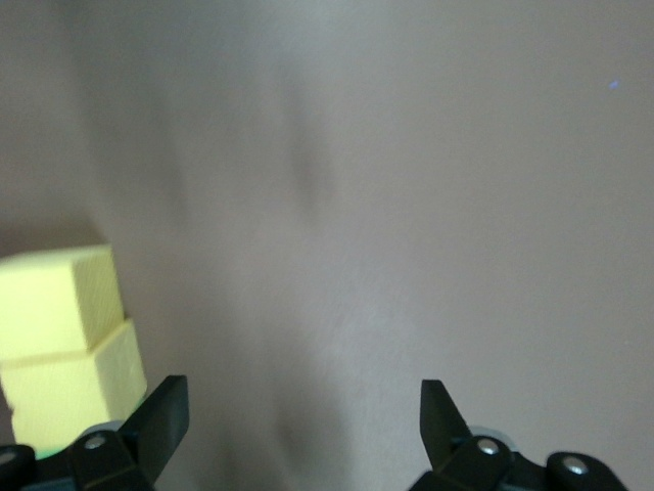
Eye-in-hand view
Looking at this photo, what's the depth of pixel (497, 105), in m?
0.303
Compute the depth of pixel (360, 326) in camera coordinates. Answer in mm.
322
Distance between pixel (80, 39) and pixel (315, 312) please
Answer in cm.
25.5
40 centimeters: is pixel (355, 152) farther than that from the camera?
nope
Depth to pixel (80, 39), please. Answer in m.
0.268
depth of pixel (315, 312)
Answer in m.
0.316
